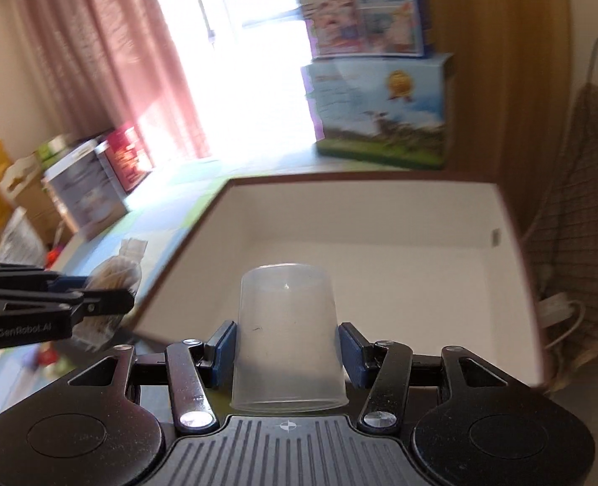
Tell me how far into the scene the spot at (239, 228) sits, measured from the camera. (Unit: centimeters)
Looking through the camera, the spot at (239, 228) is about 43.0 cm away.

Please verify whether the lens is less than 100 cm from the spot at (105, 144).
yes

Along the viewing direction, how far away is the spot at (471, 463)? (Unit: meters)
The distance between the lens and the spot at (471, 463) is 0.039 m.

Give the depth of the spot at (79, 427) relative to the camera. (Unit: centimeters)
The estimated depth of the spot at (79, 427) from the camera is 4.3 cm.

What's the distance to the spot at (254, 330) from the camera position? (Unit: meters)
The camera sees the spot at (254, 330) at a depth of 0.123 m.

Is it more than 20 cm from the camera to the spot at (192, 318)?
yes

